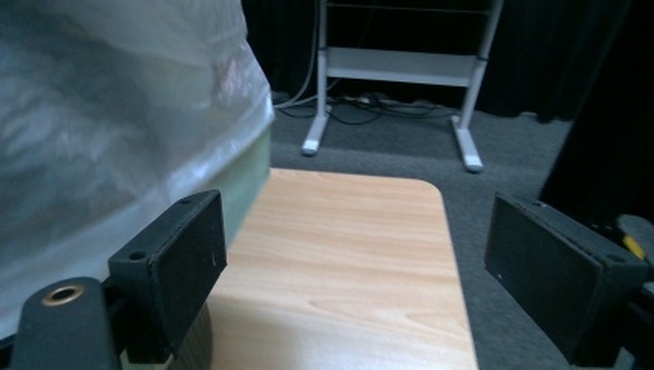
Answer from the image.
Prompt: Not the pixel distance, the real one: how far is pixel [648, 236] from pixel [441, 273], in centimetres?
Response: about 129.0 centimetres

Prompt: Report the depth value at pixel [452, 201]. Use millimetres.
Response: about 1304 millimetres

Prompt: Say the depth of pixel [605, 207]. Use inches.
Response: about 40.3 inches

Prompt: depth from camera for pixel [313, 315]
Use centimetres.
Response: about 25.7 centimetres

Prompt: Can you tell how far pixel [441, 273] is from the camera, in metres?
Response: about 0.288 metres

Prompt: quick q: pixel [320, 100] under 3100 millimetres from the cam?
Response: yes

